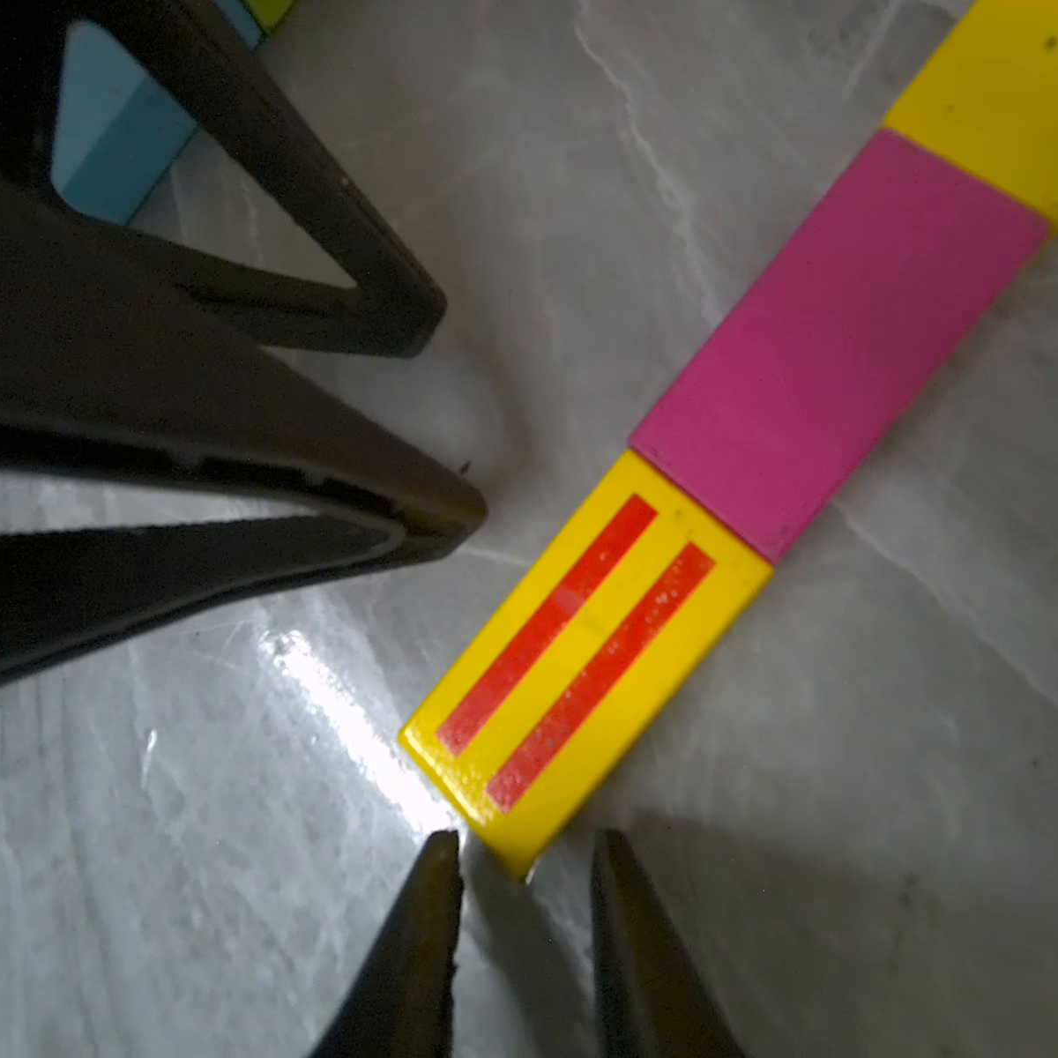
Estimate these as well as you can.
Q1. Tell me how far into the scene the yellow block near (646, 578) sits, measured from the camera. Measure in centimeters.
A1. Roughly 9.0 cm.

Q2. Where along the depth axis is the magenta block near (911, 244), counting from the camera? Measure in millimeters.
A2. Roughly 88 mm.

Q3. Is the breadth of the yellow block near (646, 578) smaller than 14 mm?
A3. No.

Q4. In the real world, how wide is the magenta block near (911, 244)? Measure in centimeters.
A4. Roughly 2.8 cm.

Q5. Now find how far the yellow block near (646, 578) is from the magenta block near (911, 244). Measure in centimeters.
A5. Roughly 6.1 cm.

